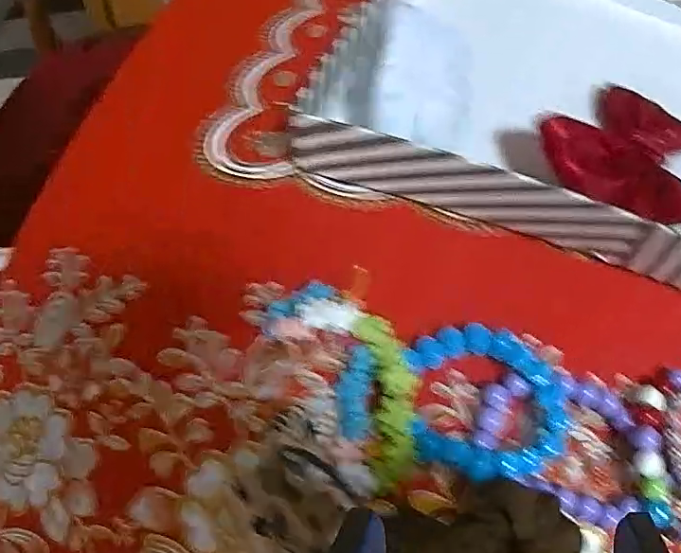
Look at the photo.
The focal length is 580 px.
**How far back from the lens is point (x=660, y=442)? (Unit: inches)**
Close to 7.2 inches.

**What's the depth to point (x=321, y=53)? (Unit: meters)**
It's roughly 0.307 meters from the lens.

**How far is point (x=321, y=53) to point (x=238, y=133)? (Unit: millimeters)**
My estimate is 70 millimeters.

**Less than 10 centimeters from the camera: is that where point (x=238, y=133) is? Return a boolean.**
False

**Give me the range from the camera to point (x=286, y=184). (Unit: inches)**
Estimated at 10.2 inches.

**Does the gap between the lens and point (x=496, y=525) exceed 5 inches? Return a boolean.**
True

